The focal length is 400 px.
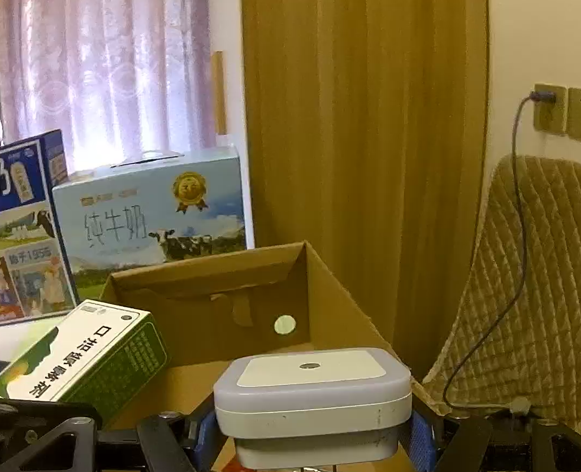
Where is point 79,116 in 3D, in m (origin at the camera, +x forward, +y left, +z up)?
(1.280, 0.760, 0.458)

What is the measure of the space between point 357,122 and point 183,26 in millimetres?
908

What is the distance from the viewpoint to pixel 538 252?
0.58 metres

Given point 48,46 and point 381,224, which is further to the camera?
point 48,46

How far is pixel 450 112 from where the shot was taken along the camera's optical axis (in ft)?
2.41

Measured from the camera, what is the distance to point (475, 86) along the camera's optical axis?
0.72 meters

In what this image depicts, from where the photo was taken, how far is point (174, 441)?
0.249ft

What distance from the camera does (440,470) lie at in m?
0.06

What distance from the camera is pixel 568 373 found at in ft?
1.59

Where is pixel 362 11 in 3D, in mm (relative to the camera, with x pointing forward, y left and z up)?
(632, -121, 407)

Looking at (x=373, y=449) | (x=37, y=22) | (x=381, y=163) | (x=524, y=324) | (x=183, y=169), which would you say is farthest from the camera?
(x=37, y=22)

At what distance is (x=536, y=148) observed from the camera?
0.63 m

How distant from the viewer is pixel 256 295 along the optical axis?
1.380 ft

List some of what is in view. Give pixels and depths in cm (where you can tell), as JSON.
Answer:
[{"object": "spray box", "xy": [81, 359]}, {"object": "padded chair", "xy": [574, 293], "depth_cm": 49.6}, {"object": "white square night light", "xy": [311, 396], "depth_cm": 9.3}, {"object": "cardboard box", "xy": [206, 272], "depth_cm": 39.8}]

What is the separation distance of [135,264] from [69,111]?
1055mm

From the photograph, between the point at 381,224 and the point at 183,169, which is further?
the point at 381,224

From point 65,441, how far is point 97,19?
1.53 m

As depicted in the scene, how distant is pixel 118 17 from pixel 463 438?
1.54 metres
